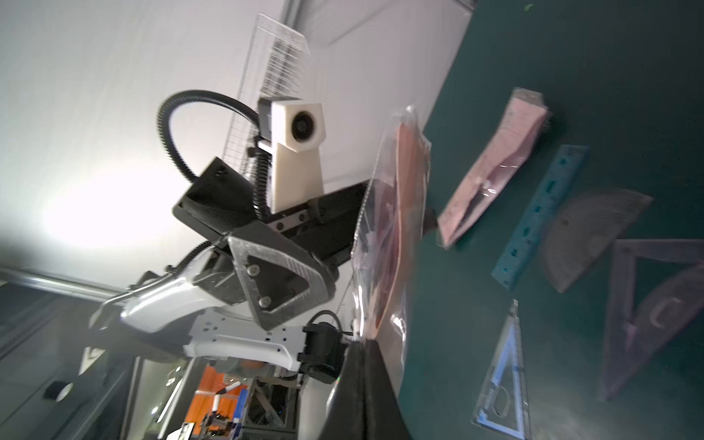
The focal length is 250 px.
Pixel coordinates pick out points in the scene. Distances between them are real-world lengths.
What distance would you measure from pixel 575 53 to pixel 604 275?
25.4 centimetres

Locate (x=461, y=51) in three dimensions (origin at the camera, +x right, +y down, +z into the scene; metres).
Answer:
(0.258, -0.373, 0.580)

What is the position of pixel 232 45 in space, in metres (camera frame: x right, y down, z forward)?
(-0.259, -0.353, 0.536)

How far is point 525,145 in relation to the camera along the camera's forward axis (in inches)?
11.85

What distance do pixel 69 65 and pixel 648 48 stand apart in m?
0.919

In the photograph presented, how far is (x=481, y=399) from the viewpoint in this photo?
26.9cm

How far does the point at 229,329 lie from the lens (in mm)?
432

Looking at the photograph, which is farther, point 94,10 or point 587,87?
point 94,10

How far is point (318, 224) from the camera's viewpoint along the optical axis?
19.9 cm

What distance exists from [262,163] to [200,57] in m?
0.501

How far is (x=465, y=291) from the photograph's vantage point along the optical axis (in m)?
0.336

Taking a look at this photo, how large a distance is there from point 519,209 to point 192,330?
1.666 feet

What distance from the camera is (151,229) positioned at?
647 millimetres

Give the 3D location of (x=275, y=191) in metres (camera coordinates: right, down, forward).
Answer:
(-0.058, -0.020, 0.193)

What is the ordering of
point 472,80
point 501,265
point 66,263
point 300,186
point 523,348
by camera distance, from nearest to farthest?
point 300,186
point 523,348
point 501,265
point 472,80
point 66,263

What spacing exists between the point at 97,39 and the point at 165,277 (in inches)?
20.60

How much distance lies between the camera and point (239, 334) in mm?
431

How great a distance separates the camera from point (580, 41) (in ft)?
0.949

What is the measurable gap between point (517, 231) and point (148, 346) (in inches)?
20.39

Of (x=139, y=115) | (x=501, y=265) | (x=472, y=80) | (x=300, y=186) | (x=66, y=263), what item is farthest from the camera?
(x=66, y=263)

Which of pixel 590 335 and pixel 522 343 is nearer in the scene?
pixel 590 335

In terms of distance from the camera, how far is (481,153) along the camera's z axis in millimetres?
395

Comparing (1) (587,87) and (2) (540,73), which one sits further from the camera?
(2) (540,73)
